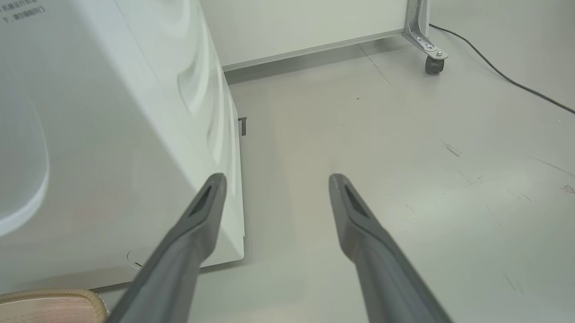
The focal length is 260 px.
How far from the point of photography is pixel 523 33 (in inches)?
32.41

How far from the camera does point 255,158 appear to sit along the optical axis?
62.2 centimetres

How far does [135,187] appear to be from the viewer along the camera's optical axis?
10.04 inches

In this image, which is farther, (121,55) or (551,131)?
(551,131)

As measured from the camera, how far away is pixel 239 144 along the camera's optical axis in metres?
0.64

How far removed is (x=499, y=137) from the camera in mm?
560

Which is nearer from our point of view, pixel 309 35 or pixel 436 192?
pixel 436 192

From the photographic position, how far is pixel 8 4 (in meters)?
0.14

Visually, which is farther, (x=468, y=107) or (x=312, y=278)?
(x=468, y=107)

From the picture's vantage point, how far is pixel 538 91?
0.64 m

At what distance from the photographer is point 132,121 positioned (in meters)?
0.21

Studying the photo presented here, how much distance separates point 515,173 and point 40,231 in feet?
2.38

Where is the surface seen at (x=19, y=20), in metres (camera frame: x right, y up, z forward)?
(-0.162, 0.086, 0.145)

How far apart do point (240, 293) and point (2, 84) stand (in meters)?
0.38

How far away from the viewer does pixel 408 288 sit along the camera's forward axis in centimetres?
6.4

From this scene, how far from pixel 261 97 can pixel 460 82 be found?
0.53 meters

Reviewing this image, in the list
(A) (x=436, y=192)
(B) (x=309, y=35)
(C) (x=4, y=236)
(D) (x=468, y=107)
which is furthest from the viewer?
(B) (x=309, y=35)

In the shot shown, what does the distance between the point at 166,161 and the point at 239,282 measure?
10.54 inches

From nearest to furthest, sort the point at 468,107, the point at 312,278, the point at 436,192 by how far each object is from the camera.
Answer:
the point at 312,278 → the point at 436,192 → the point at 468,107

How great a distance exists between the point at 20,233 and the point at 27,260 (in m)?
0.07

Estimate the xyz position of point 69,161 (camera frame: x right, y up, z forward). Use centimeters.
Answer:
(-19.5, 0.1, 21.7)

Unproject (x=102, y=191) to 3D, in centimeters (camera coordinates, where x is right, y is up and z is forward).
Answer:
(-18.8, -3.0, 24.9)

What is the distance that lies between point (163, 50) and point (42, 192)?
0.19m
